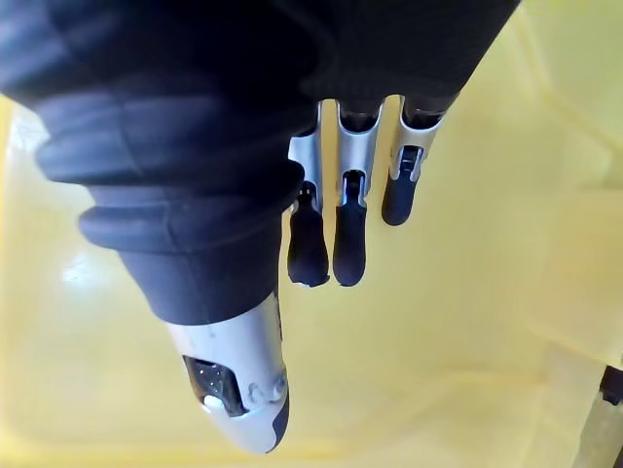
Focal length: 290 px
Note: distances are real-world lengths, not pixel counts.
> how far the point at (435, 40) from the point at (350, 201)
7.7 centimeters.
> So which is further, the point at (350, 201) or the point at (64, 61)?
The point at (350, 201).
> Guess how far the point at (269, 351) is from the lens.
7.1 centimeters.
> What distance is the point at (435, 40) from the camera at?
6.3 centimeters.
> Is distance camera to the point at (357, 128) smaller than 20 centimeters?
Yes.
